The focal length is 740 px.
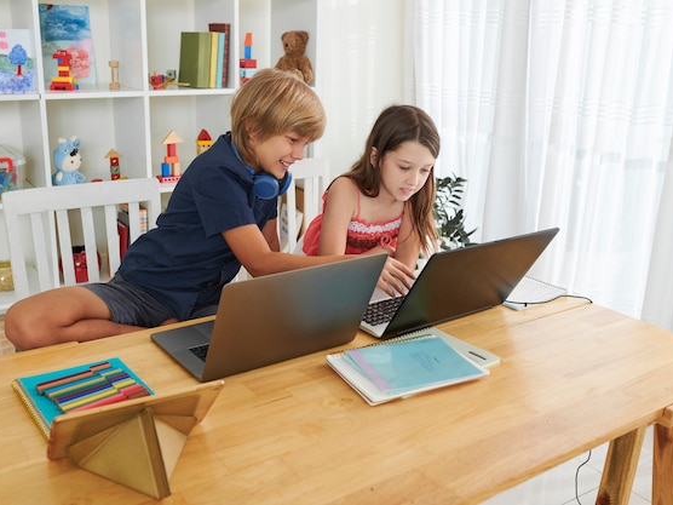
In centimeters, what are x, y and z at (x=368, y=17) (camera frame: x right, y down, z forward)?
(14, -106, 335)

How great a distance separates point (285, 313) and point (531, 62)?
185 centimetres

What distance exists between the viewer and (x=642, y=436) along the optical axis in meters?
1.59

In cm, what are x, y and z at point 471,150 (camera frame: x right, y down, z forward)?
(56, -42, 310)

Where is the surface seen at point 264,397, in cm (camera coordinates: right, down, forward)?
(-12, 24, 122)

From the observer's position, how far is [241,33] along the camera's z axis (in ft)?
10.5

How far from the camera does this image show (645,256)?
2.50m

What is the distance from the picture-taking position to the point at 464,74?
10.1 feet

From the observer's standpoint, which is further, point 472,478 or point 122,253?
point 122,253

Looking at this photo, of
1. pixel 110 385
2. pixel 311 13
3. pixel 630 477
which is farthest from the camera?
pixel 311 13

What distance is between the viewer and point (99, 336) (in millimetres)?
1798

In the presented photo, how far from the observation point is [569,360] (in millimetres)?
1419

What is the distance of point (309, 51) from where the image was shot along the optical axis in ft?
9.92

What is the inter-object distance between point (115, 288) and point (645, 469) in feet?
5.31

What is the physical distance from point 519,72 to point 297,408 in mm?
1992

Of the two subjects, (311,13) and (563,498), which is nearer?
(563,498)

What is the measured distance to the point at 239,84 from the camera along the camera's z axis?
115 inches

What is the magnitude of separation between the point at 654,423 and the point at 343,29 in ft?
8.08

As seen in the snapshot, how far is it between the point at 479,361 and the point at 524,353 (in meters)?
0.12

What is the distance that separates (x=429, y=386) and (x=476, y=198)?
198cm

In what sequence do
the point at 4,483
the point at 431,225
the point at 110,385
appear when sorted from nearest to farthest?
1. the point at 4,483
2. the point at 110,385
3. the point at 431,225

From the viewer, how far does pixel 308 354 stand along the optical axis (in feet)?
4.56

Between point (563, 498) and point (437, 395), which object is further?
point (563, 498)
